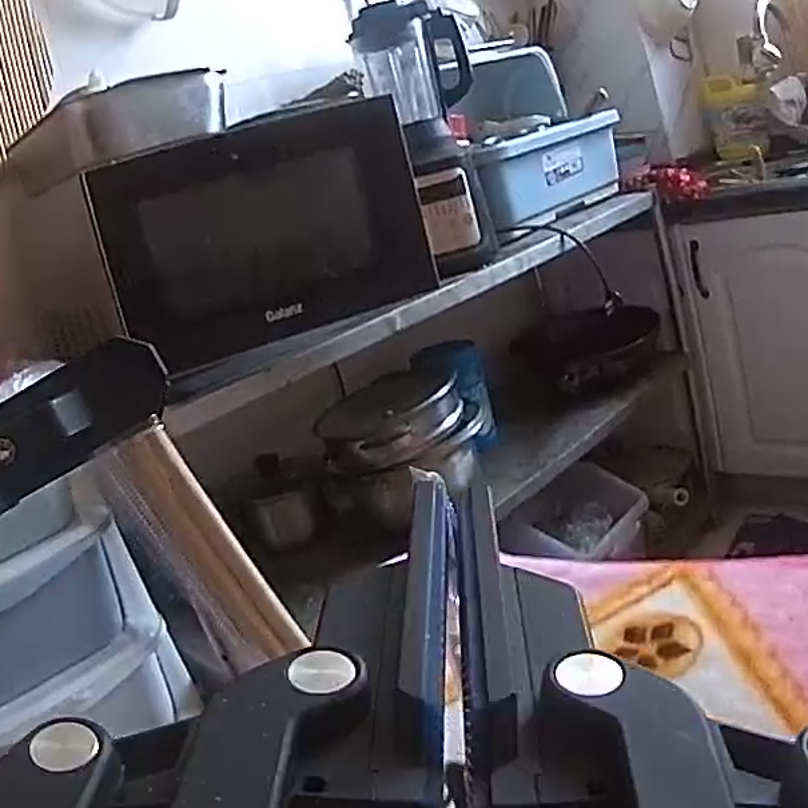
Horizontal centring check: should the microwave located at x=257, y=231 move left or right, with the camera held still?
right

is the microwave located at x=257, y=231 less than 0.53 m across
yes

